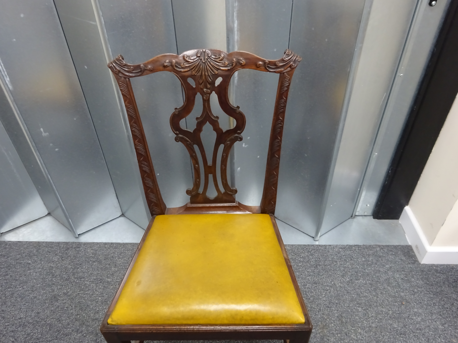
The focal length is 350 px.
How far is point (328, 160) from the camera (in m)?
1.40
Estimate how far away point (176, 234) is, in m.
1.06
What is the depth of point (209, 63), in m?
0.95
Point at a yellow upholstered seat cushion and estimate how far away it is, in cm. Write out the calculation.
Position in the image: (209, 274)
Endpoints: (126, 281), (286, 270)
Size in pixels = sqrt((286 - 126)**2 + (281 - 270)**2) = 160 px
True size ~ 43.3 cm
Depth = focal length * true size / size in pixels = 350 * 43.3 / 160 = 94.7 cm
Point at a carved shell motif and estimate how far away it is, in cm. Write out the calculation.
Position in the image: (204, 65)
Endpoints: (164, 66), (244, 63)
Size in pixels = sqrt((244 - 164)**2 + (66 - 63)**2) = 80 px
True size ~ 22.1 cm
Depth = focal length * true size / size in pixels = 350 * 22.1 / 80 = 96.7 cm
